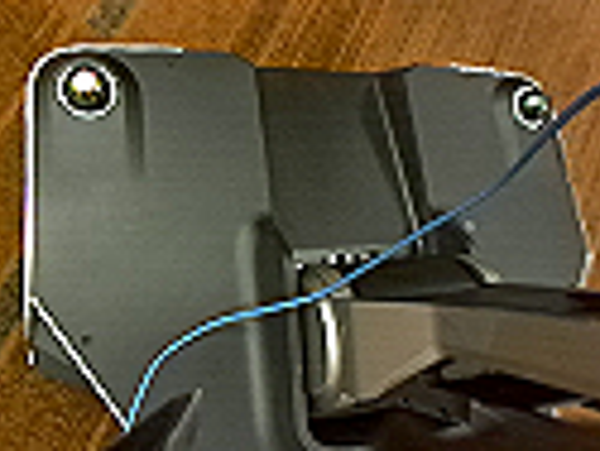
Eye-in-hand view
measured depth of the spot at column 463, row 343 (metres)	0.251
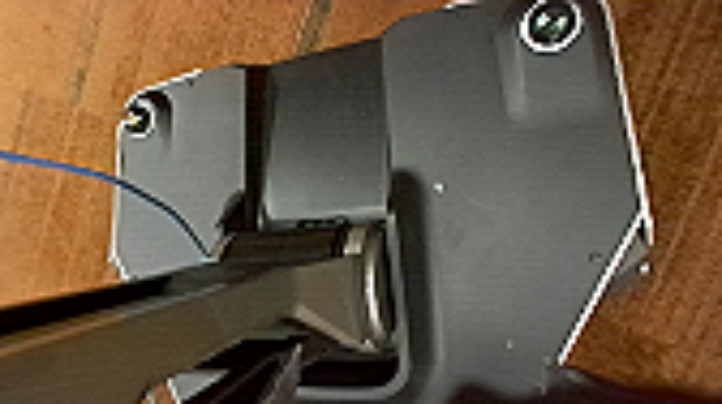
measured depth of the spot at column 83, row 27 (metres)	1.007
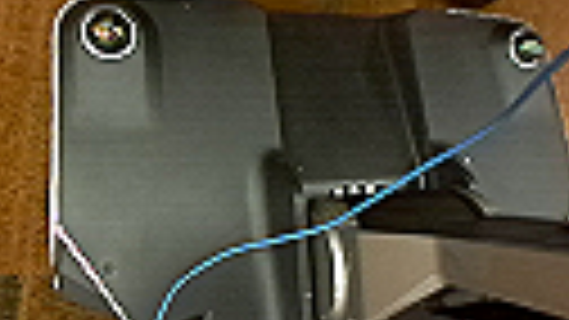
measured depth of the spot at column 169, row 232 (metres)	0.397
